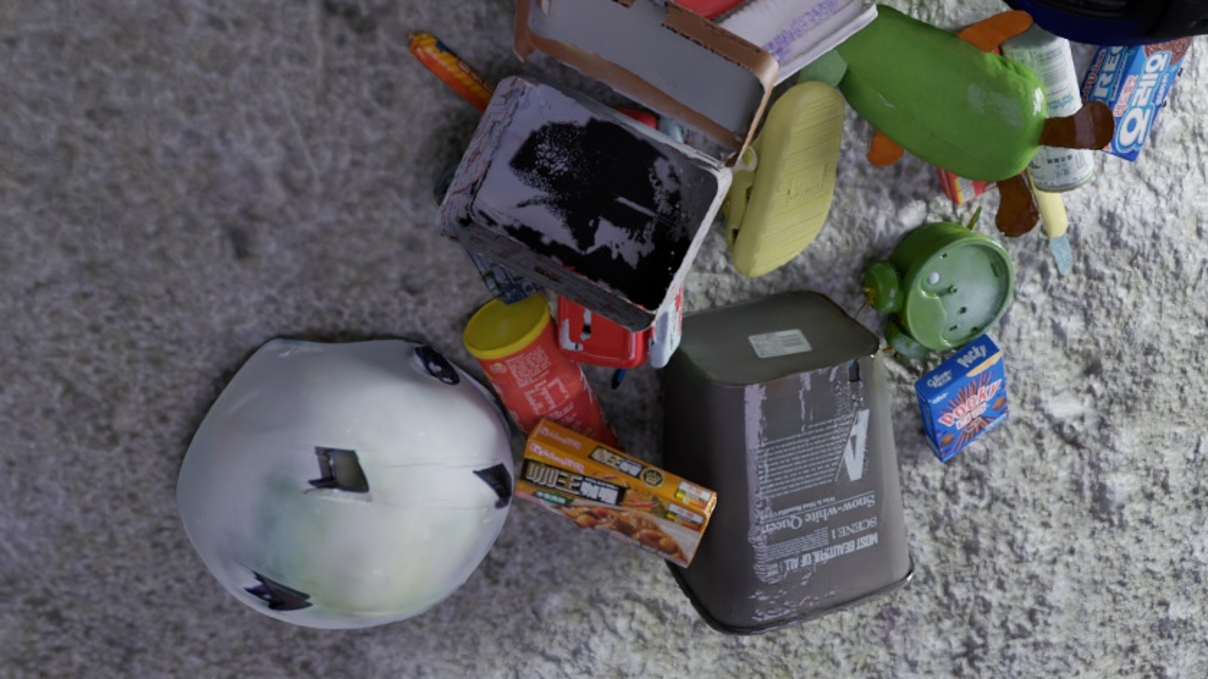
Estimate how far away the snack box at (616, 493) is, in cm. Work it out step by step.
Opposite edges: (523, 454), (703, 533)
True span across the line of sight: about 15.6 cm
Apparent span = sqrt((703 - 523)^2 + (533 - 454)^2) = 197 px
Focal length: about 1320 px
Depth = focal length * true span / apparent span = 1320 * 15.6 / 197 = 104.5 cm
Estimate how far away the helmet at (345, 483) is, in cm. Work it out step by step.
Opposite edges: (175, 489), (514, 487)
True span across the line of sight: about 25.8 cm
Apparent span = sqrt((514 - 175)^2 + (489 - 487)^2) = 339 px
Depth = focal length * true span / apparent span = 1320 * 25.8 / 339 = 100.5 cm
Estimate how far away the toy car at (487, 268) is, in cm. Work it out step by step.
Opposite edges: (438, 179), (523, 300)
True span across the line of sight: about 11.4 cm
Apparent span = sqrt((523 - 438)^2 + (300 - 179)^2) = 148 px
Depth = focal length * true span / apparent span = 1320 * 11.4 / 148 = 101.7 cm
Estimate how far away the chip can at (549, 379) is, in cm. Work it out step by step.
Opposite edges: (532, 295), (612, 445)
True span across the line of sight: about 14.0 cm
Apparent span = sqrt((612 - 532)^2 + (445 - 295)^2) = 170 px
Depth = focal length * true span / apparent span = 1320 * 14.0 / 170 = 108.7 cm
